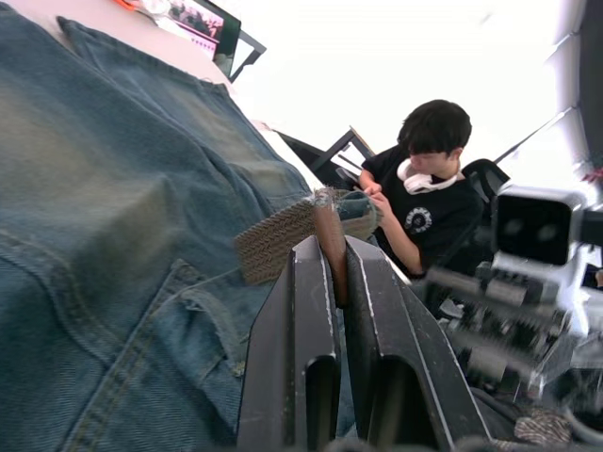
In this image, the depth of point 419,185 is roughly 114 cm.
The distance between the lens and point 216,300 is 19 cm.
Point 78,412 sits 14 cm from the camera.
Looking at point 82,138 and point 81,203, what sits nearer the lens is point 81,203.
From where the picture was taken, point 536,389 is about 15 cm away.
From the lens, point 414,222 is about 114 cm away.
Going straight from point 82,138 to point 419,185 covers 103 cm.
